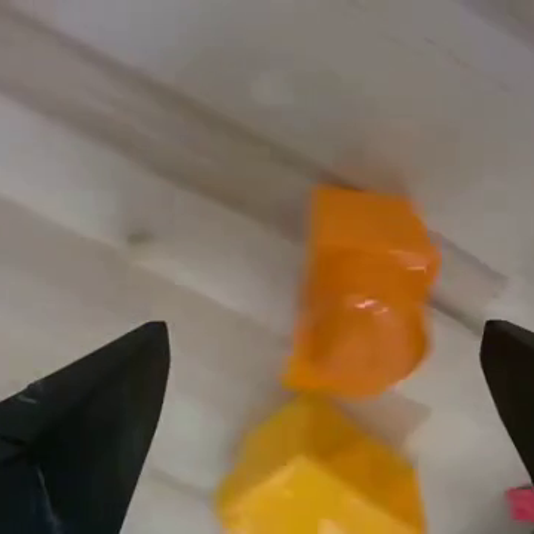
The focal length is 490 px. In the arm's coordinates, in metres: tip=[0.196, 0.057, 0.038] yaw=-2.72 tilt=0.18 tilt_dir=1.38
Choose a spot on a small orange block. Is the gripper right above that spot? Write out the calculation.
Small orange block: pixel (361, 303)
Going straight down, the gripper lands at: (338, 345)
Error right in the image ≈ 0.004 m
Error up in the image ≈ 0.010 m
Image right, in the arm's axes = (cos(yaw), sin(yaw)) = (cos(-2.72), sin(-2.72)) = (-0.912, -0.409)
Image up, in the arm's axes = (-sin(yaw), cos(yaw)) = (0.409, -0.912)
Move = error right × image right + error up × image up = 0.004 × (-0.912, -0.409) + 0.010 × (0.409, -0.912) = (0.000, -0.011) m
Goal = tip + move = (0.196, 0.057) + (0.000, -0.011) = (0.196, 0.046) m
Distance to move = √(0.000² + (-0.011)²) = 0.011 m
Lined up (within 0.02 m)? 0.011 < 0.02, so yes
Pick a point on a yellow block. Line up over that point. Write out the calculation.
Yellow block: pixel (316, 482)
Going straight down, the gripper lands at: (338, 345)
Error right in the image ≈ -0.005 m
Error up in the image ≈ -0.074 m
Image right, in the arm's axes = (cos(yaw), sin(yaw)) = (cos(-2.72), sin(-2.72)) = (-0.912, -0.409)
Image up, in the arm's axes = (-sin(yaw), cos(yaw)) = (0.409, -0.912)
Move = error right × image right + error up × image up = -0.005 × (-0.912, -0.409) + (-0.074) × (0.409, -0.912) = (-0.026, 0.070) m
Goal = tip + move = (0.196, 0.057) + (-0.026, 0.070) = (0.170, 0.127) m
Distance to move = √((-0.026)² + 0.070²) = 0.075 m
Lined up to begin with (within 0.02 m)? 0.075 ≥ 0.02, so no
